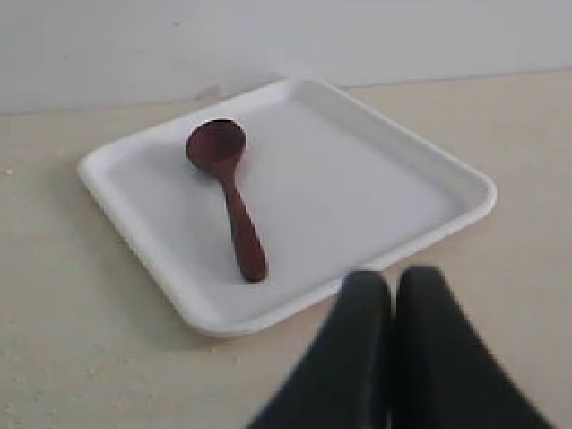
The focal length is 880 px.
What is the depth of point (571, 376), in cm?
39.8
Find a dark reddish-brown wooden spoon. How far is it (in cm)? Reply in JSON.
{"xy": [216, 146], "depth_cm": 60.8}
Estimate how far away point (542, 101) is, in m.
0.645
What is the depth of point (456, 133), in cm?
61.4
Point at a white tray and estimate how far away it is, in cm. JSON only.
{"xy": [348, 194], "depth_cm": 55.4}
